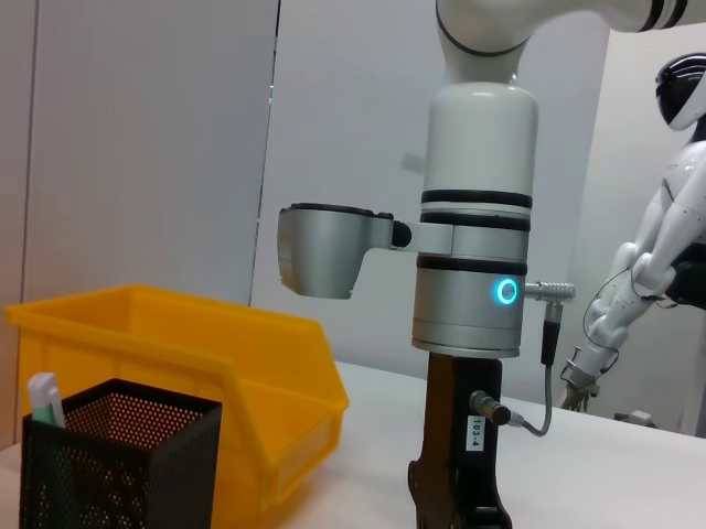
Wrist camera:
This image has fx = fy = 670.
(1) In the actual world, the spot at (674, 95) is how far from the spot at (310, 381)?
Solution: ~1.770 meters
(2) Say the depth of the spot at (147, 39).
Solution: ~0.609 meters
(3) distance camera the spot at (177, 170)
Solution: ~0.684 meters
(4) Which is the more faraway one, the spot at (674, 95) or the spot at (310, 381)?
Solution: The spot at (674, 95)
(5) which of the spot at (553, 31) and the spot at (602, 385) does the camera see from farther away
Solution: The spot at (602, 385)
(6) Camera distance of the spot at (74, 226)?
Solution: ~0.557 meters
